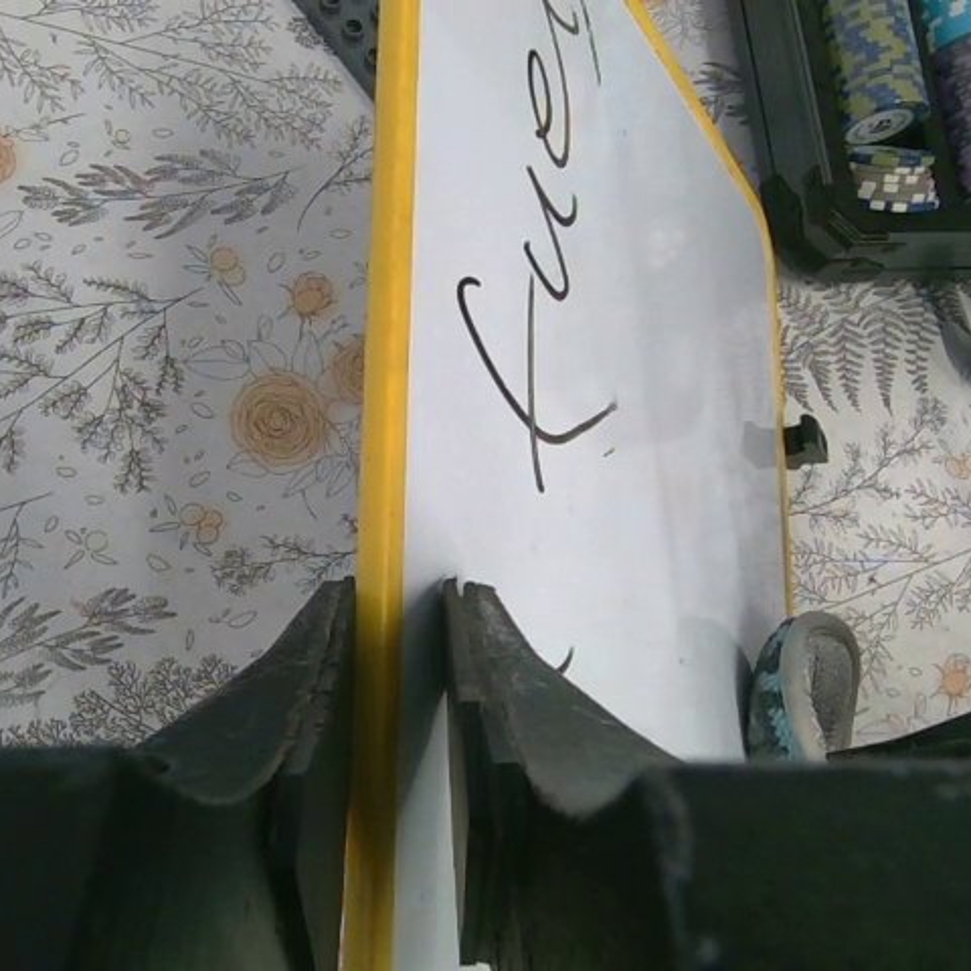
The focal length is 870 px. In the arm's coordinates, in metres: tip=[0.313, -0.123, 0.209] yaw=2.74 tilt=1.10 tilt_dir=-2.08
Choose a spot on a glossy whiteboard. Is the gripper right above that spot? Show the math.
Glossy whiteboard: pixel (589, 500)
Where the gripper would land: (412, 604)
Gap right in the image ≈ 0.049 m
Gap up in the image ≈ 0.027 m
Image right, in the arm's axes = (cos(yaw), sin(yaw)) = (cos(2.74), sin(2.74)) = (-0.920, 0.391)
Image up, in the arm's axes = (-sin(yaw), cos(yaw)) = (-0.391, -0.920)
Move = gap right · image right + gap up · image up = 0.049 · (-0.920, 0.391) + 0.027 · (-0.391, -0.920) = (-0.056, -0.006) m
Goal = tip + move = (0.313, -0.123) + (-0.056, -0.006) = (0.257, -0.129) m
Length of the move = √((-0.056)² + (-0.006)²) = 0.056 m
Lined up (within 0.02 m)? 0.056 ≥ 0.02, so no
